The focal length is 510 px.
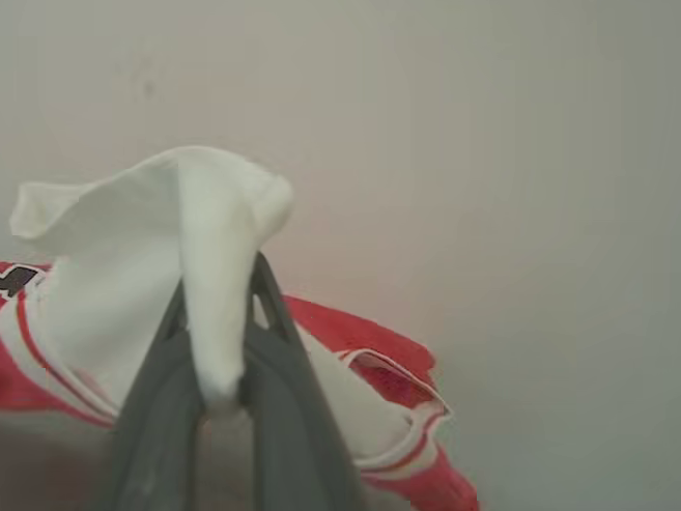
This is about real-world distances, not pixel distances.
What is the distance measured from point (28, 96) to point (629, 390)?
457 mm

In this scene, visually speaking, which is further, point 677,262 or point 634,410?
point 634,410

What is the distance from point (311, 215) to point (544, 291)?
5.64 inches

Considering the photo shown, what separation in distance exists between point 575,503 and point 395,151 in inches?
10.28

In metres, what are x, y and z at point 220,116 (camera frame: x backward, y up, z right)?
(-0.324, 0.092, -0.079)

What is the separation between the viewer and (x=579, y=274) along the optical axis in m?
0.31

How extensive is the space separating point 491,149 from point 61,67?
30.4 cm

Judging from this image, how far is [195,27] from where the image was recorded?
306mm

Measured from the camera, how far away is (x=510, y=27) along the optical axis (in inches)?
10.59

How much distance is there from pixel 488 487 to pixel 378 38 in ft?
1.02

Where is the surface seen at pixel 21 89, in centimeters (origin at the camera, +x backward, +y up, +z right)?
(-35.6, 13.1, -25.2)

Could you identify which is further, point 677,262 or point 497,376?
point 497,376

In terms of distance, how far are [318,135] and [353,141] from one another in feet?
0.07

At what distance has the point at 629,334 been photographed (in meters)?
0.32

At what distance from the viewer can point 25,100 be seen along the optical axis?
35.8cm

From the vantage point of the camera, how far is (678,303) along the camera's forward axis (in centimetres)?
30.6

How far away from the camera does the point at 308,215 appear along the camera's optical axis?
337 mm

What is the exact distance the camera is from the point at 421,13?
0.28 metres

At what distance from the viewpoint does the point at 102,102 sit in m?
0.34

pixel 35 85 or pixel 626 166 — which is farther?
pixel 35 85

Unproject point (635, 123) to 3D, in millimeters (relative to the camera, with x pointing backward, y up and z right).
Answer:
(-275, 66, 145)
